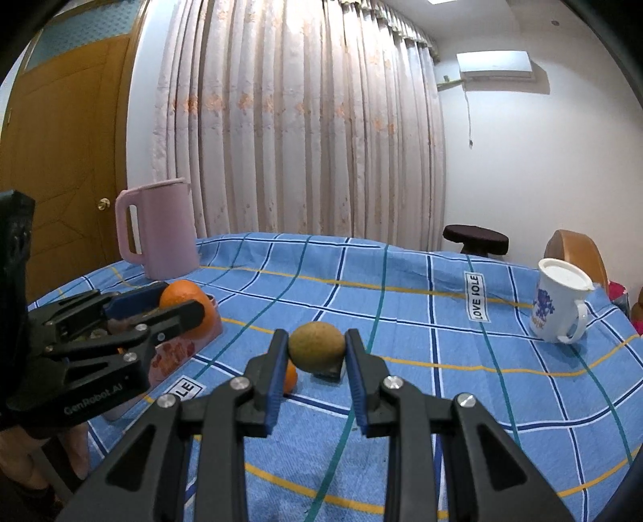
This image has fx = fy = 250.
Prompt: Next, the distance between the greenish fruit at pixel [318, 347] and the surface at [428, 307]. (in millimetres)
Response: about 285 mm

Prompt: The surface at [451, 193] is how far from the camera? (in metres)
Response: about 2.192 m

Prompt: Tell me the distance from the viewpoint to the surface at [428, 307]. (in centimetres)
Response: about 33.4 cm

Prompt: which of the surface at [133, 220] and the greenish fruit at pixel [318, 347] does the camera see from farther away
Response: the surface at [133, 220]

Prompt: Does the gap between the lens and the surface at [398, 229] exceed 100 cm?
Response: yes

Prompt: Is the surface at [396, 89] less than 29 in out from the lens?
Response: no

